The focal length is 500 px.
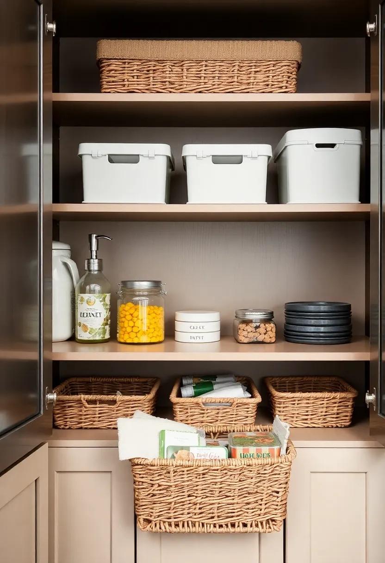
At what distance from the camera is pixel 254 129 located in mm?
1799

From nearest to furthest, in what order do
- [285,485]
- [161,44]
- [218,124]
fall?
[285,485] → [161,44] → [218,124]

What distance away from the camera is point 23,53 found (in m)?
1.16

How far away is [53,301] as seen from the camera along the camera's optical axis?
5.21 ft

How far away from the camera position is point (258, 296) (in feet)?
5.94

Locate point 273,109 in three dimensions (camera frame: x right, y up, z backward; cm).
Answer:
(25, 53, -154)

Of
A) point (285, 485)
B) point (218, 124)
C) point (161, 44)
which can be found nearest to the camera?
point (285, 485)

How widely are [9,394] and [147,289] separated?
59 centimetres

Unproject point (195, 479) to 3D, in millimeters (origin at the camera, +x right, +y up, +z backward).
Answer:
(7, -487, -1224)

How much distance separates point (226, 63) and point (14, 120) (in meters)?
0.68

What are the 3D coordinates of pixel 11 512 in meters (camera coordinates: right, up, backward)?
(-0.40, -0.52, -1.11)

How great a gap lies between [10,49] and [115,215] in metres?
0.62

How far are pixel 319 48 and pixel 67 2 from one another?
2.92 feet

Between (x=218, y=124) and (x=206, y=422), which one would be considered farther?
(x=218, y=124)

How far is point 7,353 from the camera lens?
1058 mm

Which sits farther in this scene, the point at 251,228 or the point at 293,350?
the point at 251,228

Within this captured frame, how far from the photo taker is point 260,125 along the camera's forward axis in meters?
1.77

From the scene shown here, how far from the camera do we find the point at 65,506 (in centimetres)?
139

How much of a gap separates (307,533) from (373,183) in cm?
97

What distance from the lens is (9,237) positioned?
42.4 inches

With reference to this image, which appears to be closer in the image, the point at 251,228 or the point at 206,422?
the point at 206,422

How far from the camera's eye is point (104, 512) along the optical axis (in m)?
1.39

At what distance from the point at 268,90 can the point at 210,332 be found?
2.49 feet
